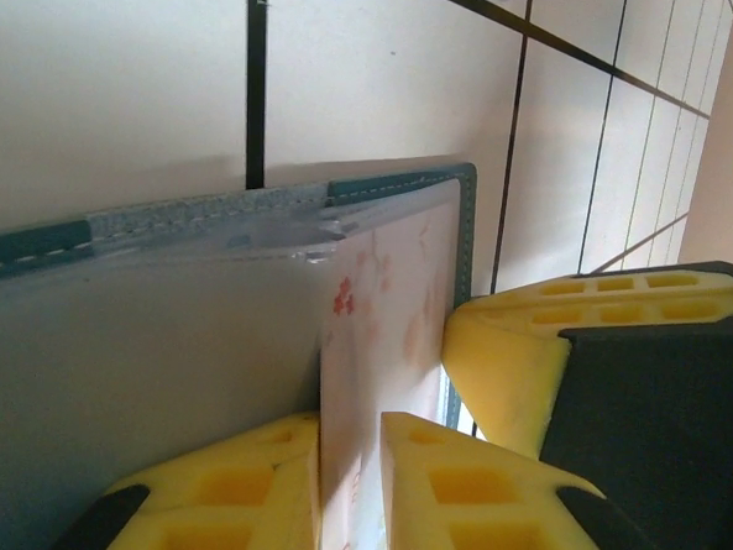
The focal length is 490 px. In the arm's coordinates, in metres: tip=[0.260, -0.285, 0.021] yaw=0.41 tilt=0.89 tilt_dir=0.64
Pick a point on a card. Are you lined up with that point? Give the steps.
Card: at (377, 314)
Spot straight below the gripper: (344, 431)
Gap right in the picture ≈ 0.014 m
Gap up in the picture ≈ 0.019 m
Picture right, in the arm's axes = (cos(yaw), sin(yaw)) = (cos(0.41), sin(0.41)) = (0.917, 0.399)
Picture up, in the arm's axes = (-sin(yaw), cos(yaw)) = (-0.399, 0.917)
Move = gap right * picture right + gap up * picture up = 0.014 * (0.917, 0.399) + 0.019 * (-0.399, 0.917) = (0.005, 0.023) m
New position = tip + move = (0.260, -0.285) + (0.005, 0.023) = (0.265, -0.262) m
Length of the move = sqrt(0.005^2 + 0.023^2) = 0.024 m
Lined up (within 0.02 m)? 0.024 >= 0.02, so no
